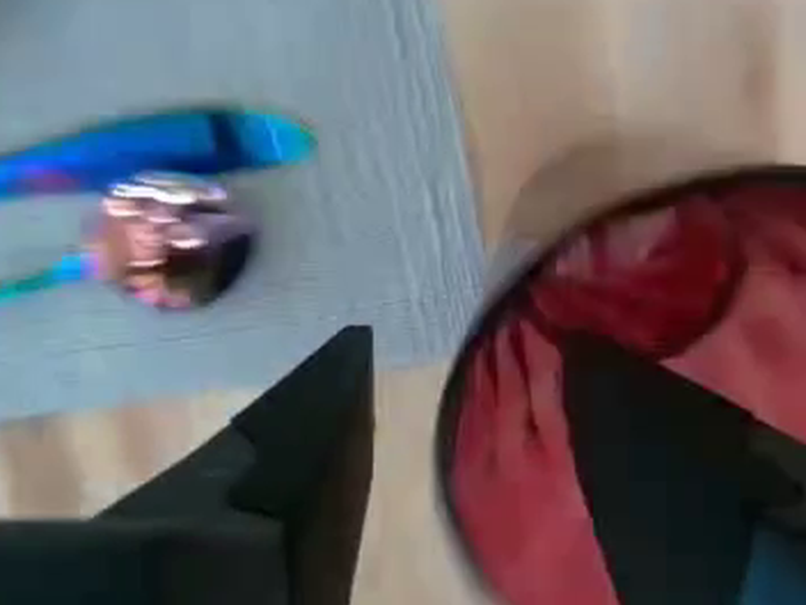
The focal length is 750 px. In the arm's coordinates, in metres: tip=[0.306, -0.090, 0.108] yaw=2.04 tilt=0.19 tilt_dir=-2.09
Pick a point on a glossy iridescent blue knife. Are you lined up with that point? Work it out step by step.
Glossy iridescent blue knife: at (204, 143)
Going straight down, the gripper lands at: (484, 219)
Gap right in the picture ≈ -0.087 m
Gap up in the picture ≈ 0.023 m
Picture right, in the arm's axes = (cos(yaw), sin(yaw)) = (cos(2.04), sin(2.04)) = (-0.452, 0.892)
Picture up, in the arm's axes = (-sin(yaw), cos(yaw)) = (-0.892, -0.452)
Move = gap right · picture right + gap up · picture up = -0.087 · (-0.452, 0.892) + 0.023 · (-0.892, -0.452) = (0.019, -0.088) m
New position = tip + move = (0.306, -0.090) + (0.019, -0.088) = (0.325, -0.178) m
Distance to move = √(0.019² + (-0.088)²) = 0.090 m
Lined up (within 0.02 m)? 0.090 ≥ 0.02, so no
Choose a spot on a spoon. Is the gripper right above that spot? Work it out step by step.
Spoon: at (172, 234)
Going straight down, the gripper lands at: (484, 219)
Gap right in the picture ≈ -0.096 m
Gap up in the picture ≈ -0.006 m
Picture right, in the arm's axes = (cos(yaw), sin(yaw)) = (cos(2.04), sin(2.04)) = (-0.452, 0.892)
Picture up, in the arm's axes = (-sin(yaw), cos(yaw)) = (-0.892, -0.452)
Move = gap right · picture right + gap up · picture up = -0.096 · (-0.452, 0.892) + (-0.006) · (-0.892, -0.452) = (0.049, -0.083) m
New position = tip + move = (0.306, -0.090) + (0.049, -0.083) = (0.355, -0.173) m
Distance to move = √(0.049² + (-0.083)²) = 0.096 m
Lined up (within 0.02 m)? 0.096 ≥ 0.02, so no
